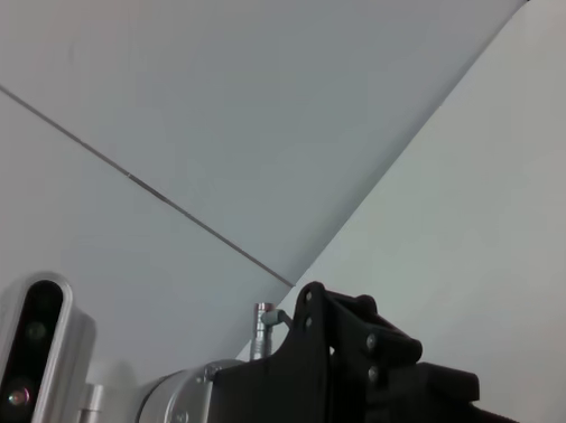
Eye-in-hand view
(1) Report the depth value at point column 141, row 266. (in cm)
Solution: It's roughly 70.7 cm from the lens.
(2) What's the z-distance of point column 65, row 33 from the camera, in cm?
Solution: Point column 65, row 33 sits about 61.6 cm away.
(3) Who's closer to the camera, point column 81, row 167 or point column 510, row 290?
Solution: Pretty sure it's point column 510, row 290.
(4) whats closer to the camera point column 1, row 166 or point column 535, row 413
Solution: The closer one is point column 535, row 413.
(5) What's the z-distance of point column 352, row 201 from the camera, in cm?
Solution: I'd estimate 75.7 cm.
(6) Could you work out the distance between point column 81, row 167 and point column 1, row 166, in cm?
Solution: roughly 6.9 cm
